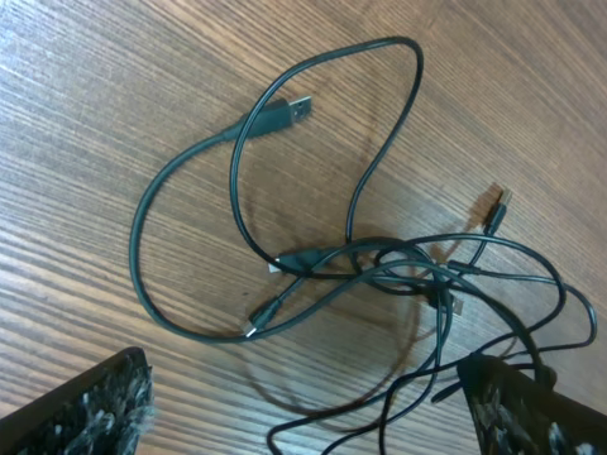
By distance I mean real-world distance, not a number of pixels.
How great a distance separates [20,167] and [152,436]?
0.550 feet

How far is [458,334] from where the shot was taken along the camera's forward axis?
306 mm

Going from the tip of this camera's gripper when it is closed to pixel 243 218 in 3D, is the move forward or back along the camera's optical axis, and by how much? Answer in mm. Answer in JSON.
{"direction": "forward", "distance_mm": 136}

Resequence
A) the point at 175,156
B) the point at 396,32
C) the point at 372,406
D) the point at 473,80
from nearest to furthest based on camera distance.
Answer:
the point at 175,156, the point at 396,32, the point at 473,80, the point at 372,406

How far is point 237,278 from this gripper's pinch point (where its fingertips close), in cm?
15.0

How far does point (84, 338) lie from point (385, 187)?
191 millimetres

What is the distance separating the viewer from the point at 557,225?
0.312 m

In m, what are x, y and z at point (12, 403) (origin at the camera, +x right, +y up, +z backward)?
(-0.152, -0.092, -0.217)

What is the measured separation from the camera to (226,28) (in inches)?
8.10

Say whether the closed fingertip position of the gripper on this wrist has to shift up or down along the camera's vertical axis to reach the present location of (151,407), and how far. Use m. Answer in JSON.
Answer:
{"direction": "down", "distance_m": 0.072}

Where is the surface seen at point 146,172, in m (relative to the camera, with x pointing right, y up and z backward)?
(-0.080, 0.028, -0.210)

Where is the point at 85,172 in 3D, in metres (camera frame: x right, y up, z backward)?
(-0.106, 0.027, -0.201)

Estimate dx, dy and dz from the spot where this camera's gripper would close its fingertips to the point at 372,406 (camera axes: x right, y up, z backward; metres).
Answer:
(0.048, -0.096, -0.201)

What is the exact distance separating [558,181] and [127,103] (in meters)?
0.296

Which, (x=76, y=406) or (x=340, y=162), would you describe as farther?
(x=340, y=162)

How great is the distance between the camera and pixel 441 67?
248mm

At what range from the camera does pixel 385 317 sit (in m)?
0.280

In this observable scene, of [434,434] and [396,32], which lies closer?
[396,32]

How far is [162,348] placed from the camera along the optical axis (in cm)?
23.5

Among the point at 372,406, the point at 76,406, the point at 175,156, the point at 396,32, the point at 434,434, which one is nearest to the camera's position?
the point at 76,406

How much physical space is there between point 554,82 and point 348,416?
276 millimetres

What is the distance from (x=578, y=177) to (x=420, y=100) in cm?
15.7

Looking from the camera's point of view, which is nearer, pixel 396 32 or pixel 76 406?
pixel 76 406

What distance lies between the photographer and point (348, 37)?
0.226 m

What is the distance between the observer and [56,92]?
190mm

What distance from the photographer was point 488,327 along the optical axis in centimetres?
31.5

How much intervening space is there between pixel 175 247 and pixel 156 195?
3.0cm
